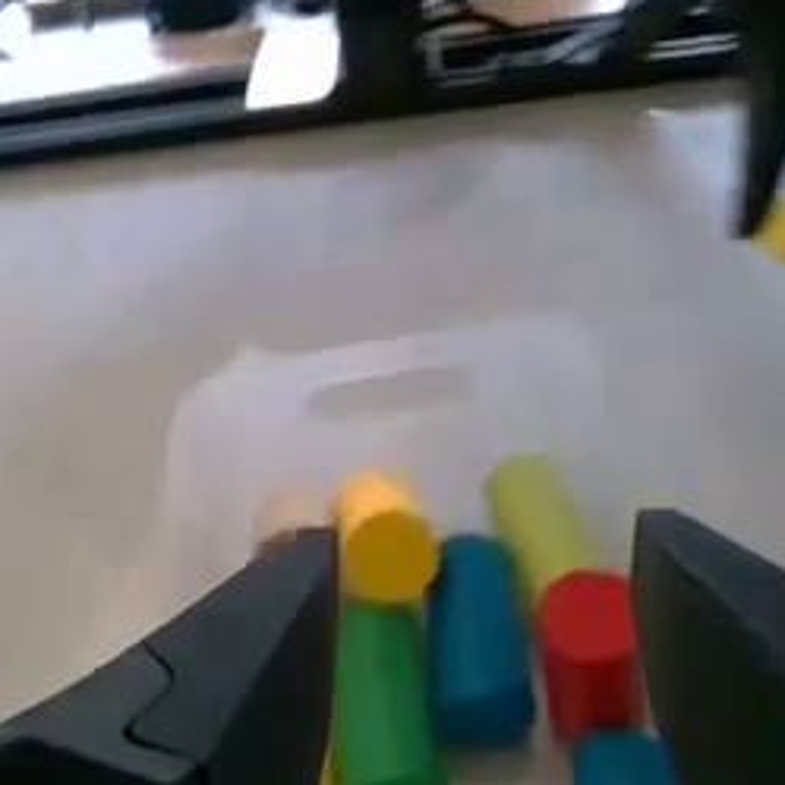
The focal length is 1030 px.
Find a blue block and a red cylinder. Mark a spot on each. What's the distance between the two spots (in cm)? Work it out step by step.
Blue block: at (483, 704), depth ≈ 29.2 cm
Red cylinder: at (587, 603), depth ≈ 27.2 cm
Gap across the image ≈ 4.2 cm
Depth gap = 29.2 − 27.2 = 2.0 cm
Total distance = √(gap across the image² + depth gap²) = √(4.2² + 2.0²) = 4.7 cm
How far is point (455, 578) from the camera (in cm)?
31.9
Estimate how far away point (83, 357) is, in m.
0.49
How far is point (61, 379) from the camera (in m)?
0.48
